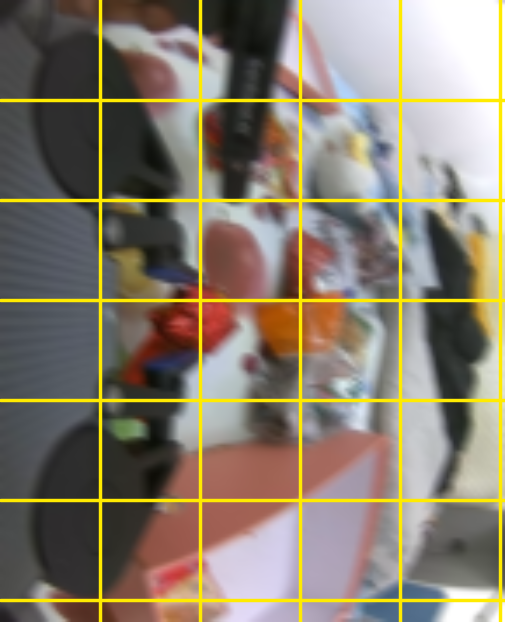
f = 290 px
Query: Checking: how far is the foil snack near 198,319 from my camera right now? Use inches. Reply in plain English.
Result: Depth: 5.4 in.
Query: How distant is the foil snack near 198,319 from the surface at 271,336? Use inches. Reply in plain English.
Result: About 6.5 in apart.
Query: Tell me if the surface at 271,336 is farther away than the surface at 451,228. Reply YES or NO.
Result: NO
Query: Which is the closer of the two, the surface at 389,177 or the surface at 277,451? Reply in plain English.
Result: The nearer one is the surface at 277,451.
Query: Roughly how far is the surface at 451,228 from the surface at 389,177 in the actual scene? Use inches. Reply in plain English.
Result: Best guess: 41.8 in.
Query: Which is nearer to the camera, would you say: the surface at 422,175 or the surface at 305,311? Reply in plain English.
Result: The surface at 305,311 is in front.
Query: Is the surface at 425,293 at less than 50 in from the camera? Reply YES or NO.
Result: YES
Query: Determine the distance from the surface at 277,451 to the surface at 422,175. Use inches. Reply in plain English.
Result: Somewhere around 42.2 in.
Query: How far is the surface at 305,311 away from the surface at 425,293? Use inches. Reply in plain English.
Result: Straight line: 18.1 in.
